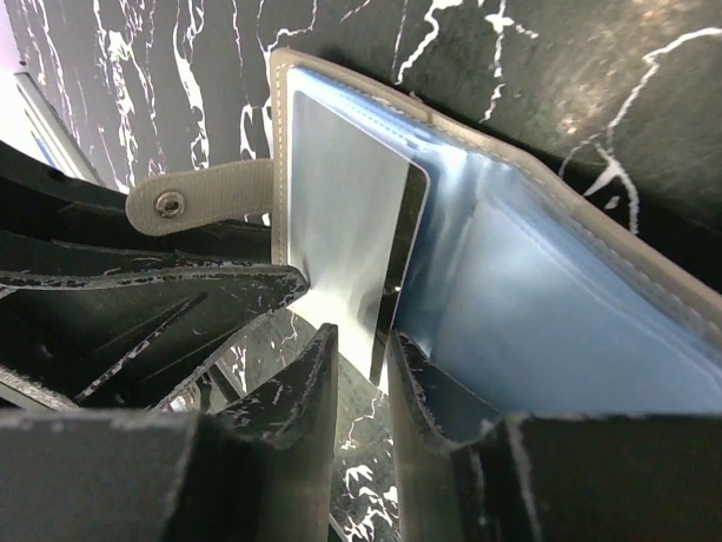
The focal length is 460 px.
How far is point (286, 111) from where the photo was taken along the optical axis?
137mm

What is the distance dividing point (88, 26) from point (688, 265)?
12.68 inches

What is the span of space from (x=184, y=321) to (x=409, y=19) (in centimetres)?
10.8

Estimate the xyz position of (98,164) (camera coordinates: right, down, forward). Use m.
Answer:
(-0.211, -0.086, 0.372)

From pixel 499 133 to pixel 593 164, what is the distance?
21 mm

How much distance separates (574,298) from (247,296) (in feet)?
0.34

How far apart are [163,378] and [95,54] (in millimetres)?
229

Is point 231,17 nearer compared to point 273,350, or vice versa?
point 231,17

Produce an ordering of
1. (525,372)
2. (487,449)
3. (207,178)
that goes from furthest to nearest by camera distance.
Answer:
(207,178), (525,372), (487,449)

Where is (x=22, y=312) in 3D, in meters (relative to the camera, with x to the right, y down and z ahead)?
(-0.095, 0.012, 0.130)

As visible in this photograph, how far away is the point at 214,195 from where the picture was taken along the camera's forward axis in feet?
0.49

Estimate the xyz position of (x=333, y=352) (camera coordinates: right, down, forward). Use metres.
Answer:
(-0.008, 0.024, 0.138)

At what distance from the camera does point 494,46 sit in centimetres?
9.5

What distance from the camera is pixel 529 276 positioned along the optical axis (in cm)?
8.5

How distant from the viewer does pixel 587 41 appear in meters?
0.08

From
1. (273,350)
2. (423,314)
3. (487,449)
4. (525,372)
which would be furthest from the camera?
(273,350)

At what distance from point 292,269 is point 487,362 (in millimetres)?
79

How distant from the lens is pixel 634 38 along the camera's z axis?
0.08m

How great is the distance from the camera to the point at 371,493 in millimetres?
218

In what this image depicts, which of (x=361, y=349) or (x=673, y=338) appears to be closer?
(x=673, y=338)

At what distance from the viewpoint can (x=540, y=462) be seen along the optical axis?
0.114ft

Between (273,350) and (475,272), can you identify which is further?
(273,350)

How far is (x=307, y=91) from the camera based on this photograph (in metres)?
0.13
